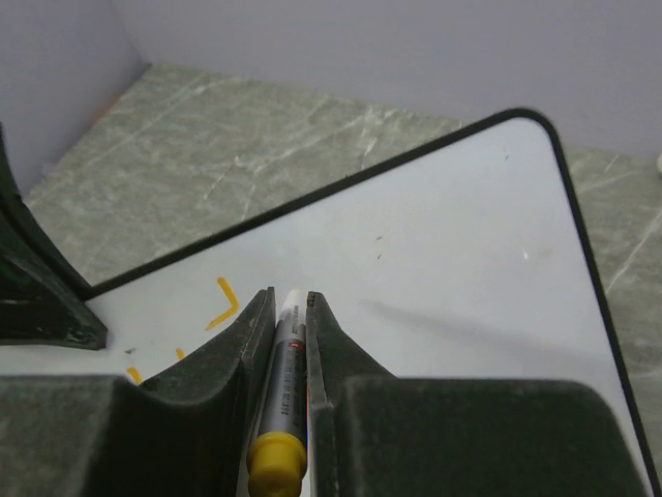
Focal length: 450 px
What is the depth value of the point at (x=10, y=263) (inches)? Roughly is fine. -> 8in.
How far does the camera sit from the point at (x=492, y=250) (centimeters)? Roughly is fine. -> 26cm.
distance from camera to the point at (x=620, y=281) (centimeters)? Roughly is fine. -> 43cm.
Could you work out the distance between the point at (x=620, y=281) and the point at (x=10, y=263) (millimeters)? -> 478mm.
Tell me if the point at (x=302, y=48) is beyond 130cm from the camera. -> No.
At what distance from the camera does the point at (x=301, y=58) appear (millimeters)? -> 614mm.
